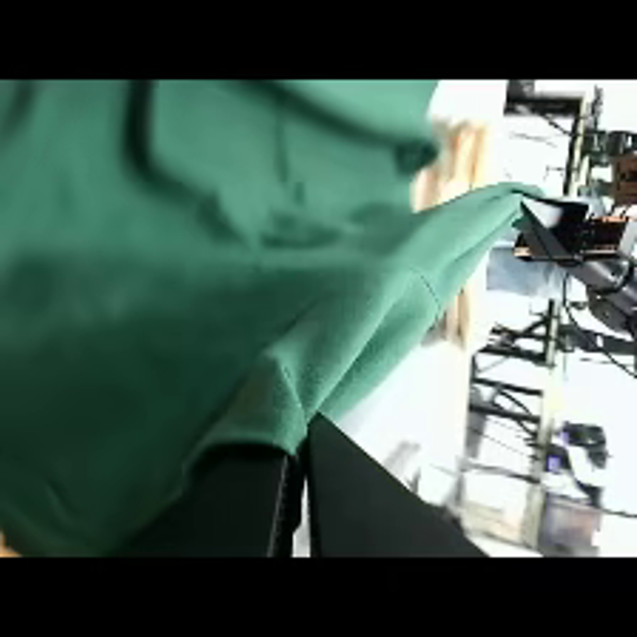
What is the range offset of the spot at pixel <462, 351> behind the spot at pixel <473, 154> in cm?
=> 18.3
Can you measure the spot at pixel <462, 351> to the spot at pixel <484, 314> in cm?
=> 7.8
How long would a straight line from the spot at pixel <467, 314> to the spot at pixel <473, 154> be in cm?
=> 23.2
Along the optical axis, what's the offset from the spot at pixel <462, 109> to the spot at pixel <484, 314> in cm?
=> 15.4
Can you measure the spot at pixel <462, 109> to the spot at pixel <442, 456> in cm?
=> 53.5
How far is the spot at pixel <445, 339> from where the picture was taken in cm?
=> 99.6
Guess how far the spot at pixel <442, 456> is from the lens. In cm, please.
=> 109.2
